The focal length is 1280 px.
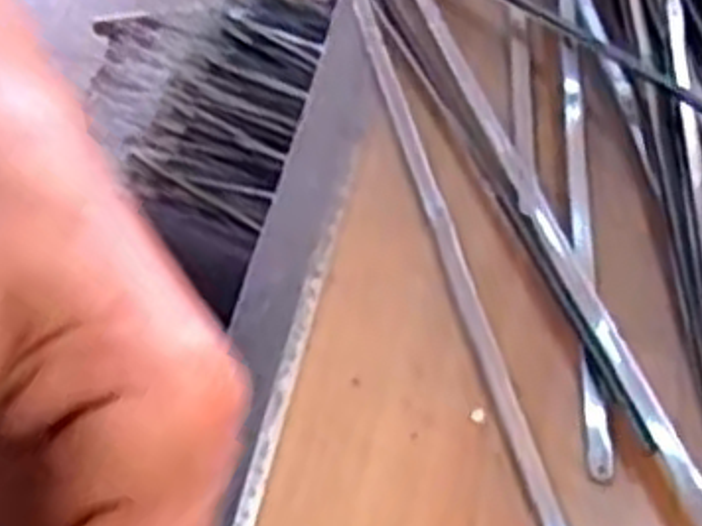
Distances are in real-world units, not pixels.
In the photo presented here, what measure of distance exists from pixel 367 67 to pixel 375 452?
106 mm

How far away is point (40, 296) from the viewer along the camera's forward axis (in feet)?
0.626

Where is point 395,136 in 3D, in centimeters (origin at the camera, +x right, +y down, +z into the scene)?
(1.1, -3.1, 31.2)

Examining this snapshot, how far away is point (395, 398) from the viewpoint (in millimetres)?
271

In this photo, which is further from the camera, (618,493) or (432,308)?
(432,308)

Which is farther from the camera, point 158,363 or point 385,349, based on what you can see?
point 385,349

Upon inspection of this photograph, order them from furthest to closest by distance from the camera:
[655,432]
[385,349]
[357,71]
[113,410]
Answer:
[357,71] → [385,349] → [655,432] → [113,410]

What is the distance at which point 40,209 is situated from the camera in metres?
0.196

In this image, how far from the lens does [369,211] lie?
0.299 m

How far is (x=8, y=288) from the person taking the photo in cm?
19.1

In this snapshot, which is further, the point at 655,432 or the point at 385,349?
the point at 385,349

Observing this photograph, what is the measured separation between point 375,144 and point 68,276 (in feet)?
0.437

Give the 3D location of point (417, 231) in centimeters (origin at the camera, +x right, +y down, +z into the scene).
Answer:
(1.5, -0.7, 29.4)

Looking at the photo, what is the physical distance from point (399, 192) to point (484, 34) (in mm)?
57

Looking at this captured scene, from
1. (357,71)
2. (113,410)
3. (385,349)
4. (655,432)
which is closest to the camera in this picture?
(113,410)

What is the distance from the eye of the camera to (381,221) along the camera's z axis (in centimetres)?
29.7

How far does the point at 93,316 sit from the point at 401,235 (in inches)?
4.54

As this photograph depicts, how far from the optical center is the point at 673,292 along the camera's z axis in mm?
277

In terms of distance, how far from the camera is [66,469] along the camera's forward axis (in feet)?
0.619

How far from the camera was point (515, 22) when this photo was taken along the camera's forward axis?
328 mm

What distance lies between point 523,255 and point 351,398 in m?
0.052

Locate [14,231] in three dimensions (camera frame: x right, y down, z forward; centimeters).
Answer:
(-5.0, -0.5, 19.3)

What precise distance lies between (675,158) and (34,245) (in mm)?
155
